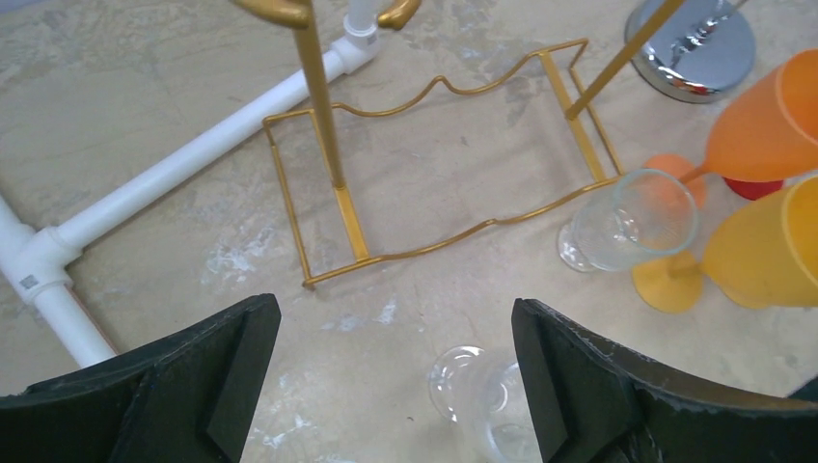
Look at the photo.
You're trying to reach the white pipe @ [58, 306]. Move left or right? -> left
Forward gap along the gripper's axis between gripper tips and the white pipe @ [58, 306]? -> around 98 mm
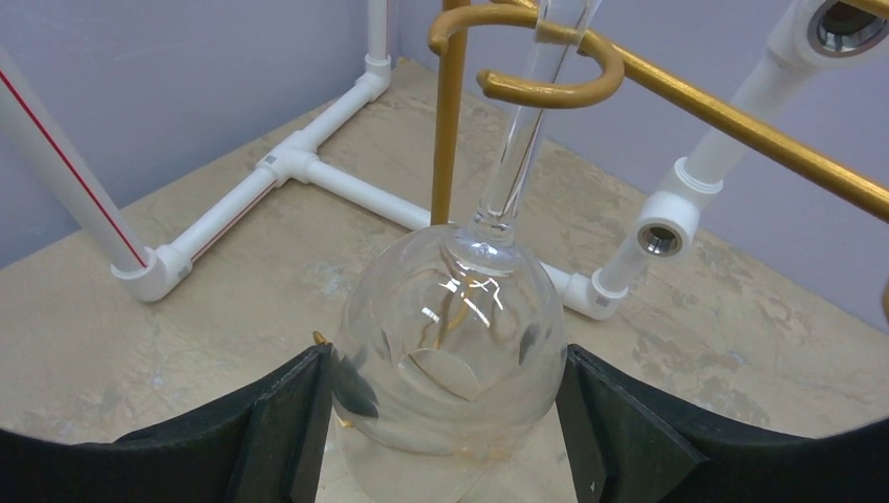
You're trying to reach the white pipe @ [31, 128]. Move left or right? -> left
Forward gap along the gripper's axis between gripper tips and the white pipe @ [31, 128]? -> around 142 mm
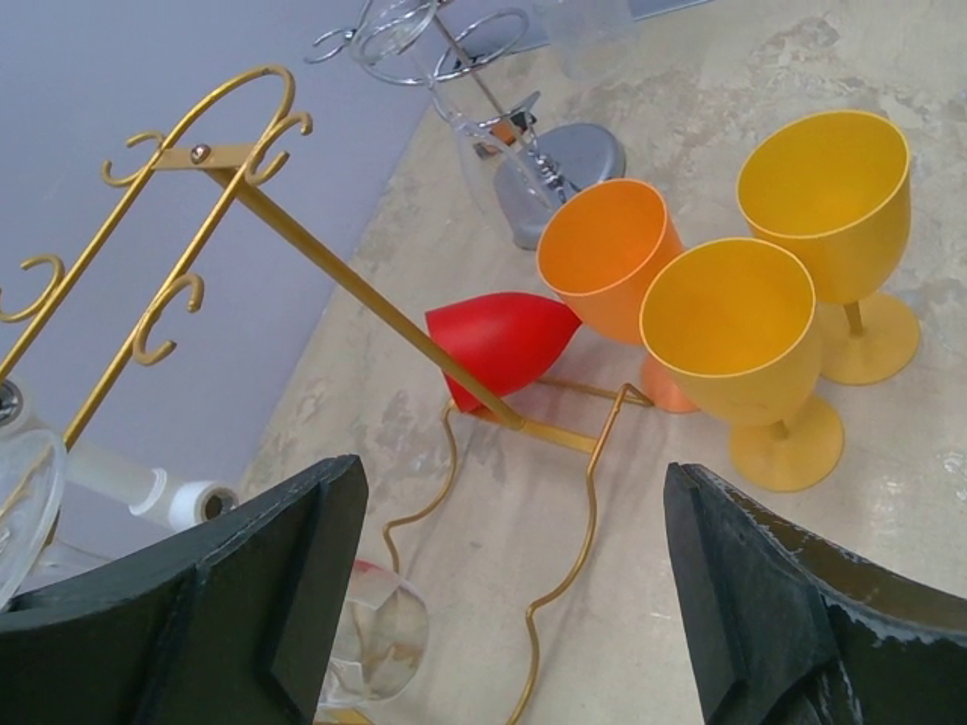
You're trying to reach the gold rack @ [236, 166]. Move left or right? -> left
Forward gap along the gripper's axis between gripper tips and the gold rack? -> around 152 mm
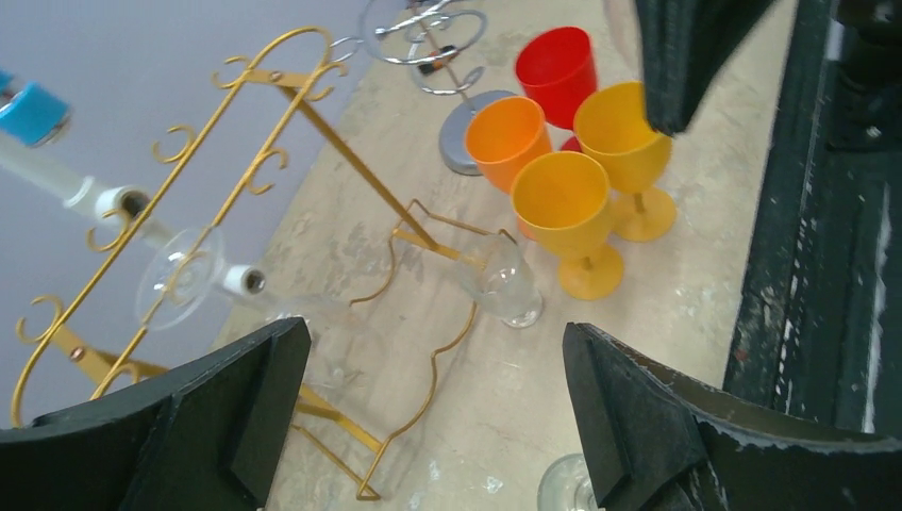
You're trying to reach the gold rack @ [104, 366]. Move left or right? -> left
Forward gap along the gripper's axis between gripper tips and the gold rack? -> around 55 mm
